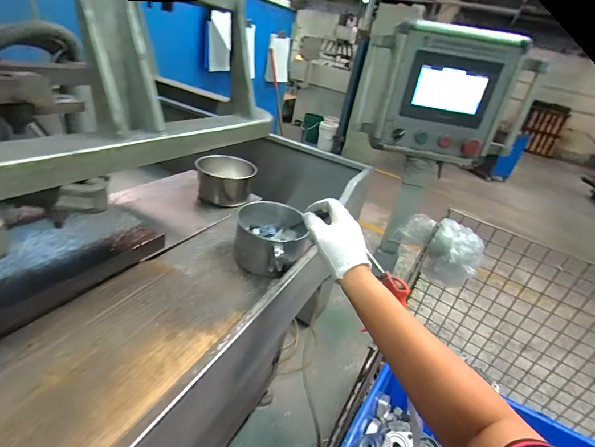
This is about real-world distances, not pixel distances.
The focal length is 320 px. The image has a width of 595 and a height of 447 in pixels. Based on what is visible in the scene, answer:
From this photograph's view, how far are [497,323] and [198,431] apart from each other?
1.154 m

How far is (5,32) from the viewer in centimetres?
76.0

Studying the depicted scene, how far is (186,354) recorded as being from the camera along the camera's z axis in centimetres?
39.7

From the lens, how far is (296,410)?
1273 mm

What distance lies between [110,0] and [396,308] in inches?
18.24

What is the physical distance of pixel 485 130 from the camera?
0.769m

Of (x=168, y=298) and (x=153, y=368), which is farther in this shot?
(x=168, y=298)

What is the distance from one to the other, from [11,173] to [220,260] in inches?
14.54

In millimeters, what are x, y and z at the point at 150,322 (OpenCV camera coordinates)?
(-191, 128, 416)

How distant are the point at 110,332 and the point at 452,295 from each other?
113.9 cm

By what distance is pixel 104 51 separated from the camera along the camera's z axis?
12.71 inches

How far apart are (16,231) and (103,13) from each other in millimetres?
354

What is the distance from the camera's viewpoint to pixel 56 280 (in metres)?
0.423

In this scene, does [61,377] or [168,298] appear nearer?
[61,377]

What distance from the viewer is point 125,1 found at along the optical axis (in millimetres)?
343

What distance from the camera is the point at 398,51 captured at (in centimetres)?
73.7

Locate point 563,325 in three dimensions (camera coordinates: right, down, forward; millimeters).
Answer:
(908, 347, 1098)

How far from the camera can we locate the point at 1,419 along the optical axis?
0.973ft

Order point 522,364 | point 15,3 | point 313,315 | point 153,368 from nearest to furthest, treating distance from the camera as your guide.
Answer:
point 153,368 < point 15,3 < point 522,364 < point 313,315

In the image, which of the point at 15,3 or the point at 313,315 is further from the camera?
the point at 313,315

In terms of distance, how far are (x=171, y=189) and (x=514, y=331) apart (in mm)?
1258

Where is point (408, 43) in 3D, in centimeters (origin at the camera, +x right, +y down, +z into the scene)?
(24.8, -40.2, 71.9)

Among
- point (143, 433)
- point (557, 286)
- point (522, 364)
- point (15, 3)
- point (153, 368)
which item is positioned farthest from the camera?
point (522, 364)
